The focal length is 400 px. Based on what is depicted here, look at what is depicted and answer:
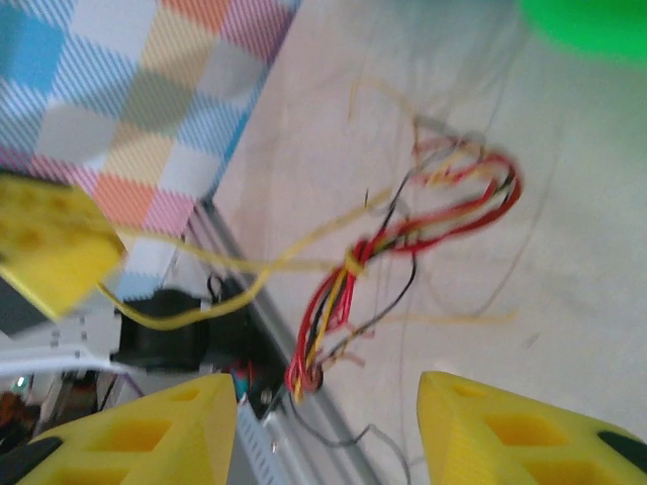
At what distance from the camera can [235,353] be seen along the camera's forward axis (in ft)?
1.50

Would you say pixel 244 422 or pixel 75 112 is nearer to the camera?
pixel 244 422

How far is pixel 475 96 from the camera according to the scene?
1.041 ft

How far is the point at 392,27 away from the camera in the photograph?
407 mm

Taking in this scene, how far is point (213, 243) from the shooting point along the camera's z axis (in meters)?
0.63

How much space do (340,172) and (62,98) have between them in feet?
1.34

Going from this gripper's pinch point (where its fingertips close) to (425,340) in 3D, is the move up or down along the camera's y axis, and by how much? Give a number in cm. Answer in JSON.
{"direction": "down", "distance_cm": 4.0}

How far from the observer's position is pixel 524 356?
0.25 metres

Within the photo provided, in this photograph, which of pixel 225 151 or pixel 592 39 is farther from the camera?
pixel 225 151

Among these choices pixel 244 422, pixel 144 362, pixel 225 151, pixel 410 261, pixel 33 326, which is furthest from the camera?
pixel 225 151

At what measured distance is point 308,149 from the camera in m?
0.48

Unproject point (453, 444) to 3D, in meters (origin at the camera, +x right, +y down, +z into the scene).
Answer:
(0.024, 0.036, 0.070)

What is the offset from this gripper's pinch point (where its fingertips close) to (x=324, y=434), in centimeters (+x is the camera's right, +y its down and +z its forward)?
(0.3, 14.4, 27.8)

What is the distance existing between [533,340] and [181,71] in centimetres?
57.9

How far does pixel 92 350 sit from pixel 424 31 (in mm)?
442

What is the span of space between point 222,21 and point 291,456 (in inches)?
23.08

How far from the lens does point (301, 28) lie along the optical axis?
1.807ft

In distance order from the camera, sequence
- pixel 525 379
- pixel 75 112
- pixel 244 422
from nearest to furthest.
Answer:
pixel 525 379 < pixel 244 422 < pixel 75 112

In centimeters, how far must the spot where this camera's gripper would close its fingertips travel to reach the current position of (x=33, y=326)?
14.1

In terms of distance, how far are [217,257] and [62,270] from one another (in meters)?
0.46

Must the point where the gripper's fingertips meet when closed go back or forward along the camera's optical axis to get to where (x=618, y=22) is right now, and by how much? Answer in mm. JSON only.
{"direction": "forward", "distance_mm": 67}

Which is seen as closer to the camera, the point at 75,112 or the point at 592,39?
the point at 592,39

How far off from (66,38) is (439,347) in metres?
0.58

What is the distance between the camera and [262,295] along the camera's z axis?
0.50 meters

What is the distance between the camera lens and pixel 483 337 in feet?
0.90

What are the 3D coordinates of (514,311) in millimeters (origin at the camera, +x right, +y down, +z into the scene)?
(130, 45, 263)

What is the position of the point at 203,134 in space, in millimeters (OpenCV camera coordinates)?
(-191, -181, 658)
